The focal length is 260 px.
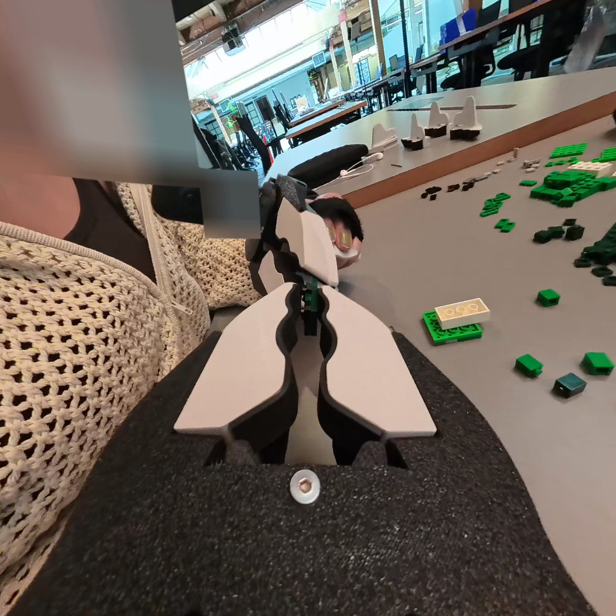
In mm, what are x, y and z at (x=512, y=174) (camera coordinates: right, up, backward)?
(284, 186, -359)

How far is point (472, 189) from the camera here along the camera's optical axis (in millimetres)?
366

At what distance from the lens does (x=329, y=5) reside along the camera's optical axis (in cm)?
497.9

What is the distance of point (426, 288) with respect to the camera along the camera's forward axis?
24.7 centimetres

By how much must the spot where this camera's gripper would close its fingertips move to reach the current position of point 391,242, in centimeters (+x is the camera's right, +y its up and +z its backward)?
(10.8, 7.5, -19.2)

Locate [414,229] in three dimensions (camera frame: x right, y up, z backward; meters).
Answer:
(0.140, 0.103, -0.339)

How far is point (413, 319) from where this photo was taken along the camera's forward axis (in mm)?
223

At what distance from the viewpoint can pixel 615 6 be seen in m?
3.169

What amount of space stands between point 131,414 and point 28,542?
0.485ft

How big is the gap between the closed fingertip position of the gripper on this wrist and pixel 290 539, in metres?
0.111

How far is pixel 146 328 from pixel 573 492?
0.872 feet

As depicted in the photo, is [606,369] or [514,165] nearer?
[606,369]

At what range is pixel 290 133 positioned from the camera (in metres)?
2.213

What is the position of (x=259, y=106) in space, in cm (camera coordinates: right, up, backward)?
(-71.6, 294.4, -378.0)

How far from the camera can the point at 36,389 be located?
0.126m

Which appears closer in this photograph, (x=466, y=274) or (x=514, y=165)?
(x=466, y=274)

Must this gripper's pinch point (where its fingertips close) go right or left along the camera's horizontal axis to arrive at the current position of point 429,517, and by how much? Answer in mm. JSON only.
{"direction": "right", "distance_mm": 21}

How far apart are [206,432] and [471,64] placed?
4362mm

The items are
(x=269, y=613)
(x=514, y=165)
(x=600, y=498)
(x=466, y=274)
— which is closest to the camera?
(x=269, y=613)

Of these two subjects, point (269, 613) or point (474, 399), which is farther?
point (474, 399)

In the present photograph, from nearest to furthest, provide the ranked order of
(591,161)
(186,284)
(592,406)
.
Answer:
(592,406), (186,284), (591,161)

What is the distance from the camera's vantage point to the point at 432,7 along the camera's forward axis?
414.1 centimetres

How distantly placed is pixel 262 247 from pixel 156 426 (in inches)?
6.97

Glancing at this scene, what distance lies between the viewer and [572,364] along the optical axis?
15.3 cm

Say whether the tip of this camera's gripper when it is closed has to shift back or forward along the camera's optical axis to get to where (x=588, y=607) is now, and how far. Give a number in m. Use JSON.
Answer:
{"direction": "back", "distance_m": 0.103}

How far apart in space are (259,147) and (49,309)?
314.8cm

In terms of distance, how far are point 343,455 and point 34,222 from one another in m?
0.270
